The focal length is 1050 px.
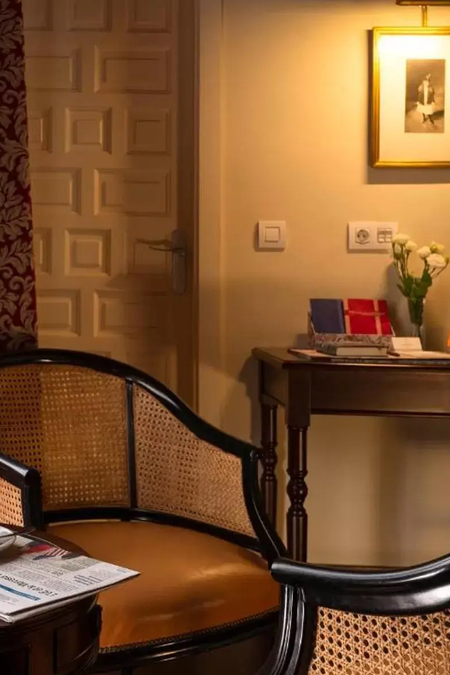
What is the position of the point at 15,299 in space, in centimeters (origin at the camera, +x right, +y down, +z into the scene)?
(-60, -11, 297)

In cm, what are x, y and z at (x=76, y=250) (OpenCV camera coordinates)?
(-54, -32, 379)

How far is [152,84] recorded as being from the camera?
376 centimetres

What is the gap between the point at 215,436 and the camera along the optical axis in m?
2.59

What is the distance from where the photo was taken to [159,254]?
380 cm

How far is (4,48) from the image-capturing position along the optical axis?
294 cm

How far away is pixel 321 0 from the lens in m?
3.77

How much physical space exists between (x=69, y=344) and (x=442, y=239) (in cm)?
140

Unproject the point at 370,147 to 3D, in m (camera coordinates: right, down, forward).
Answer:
(0.52, -0.68, 3.80)

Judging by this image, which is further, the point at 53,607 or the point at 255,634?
the point at 255,634

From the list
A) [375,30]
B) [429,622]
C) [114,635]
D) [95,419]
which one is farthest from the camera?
[375,30]

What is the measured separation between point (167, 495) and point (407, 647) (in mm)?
1410

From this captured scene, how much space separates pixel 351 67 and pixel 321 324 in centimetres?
96

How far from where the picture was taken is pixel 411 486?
3.91 meters

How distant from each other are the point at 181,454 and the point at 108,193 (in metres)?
1.40

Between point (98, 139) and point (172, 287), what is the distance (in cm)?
60

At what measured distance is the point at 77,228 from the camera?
12.4 feet

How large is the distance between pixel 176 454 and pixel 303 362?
72 centimetres

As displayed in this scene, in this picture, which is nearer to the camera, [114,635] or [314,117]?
[114,635]

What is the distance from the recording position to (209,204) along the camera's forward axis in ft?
12.3

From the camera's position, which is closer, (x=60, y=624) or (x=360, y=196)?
(x=60, y=624)

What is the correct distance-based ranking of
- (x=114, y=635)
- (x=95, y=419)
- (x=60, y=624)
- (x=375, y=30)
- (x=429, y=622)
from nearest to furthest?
(x=429, y=622)
(x=60, y=624)
(x=114, y=635)
(x=95, y=419)
(x=375, y=30)

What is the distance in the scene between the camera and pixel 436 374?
10.7ft
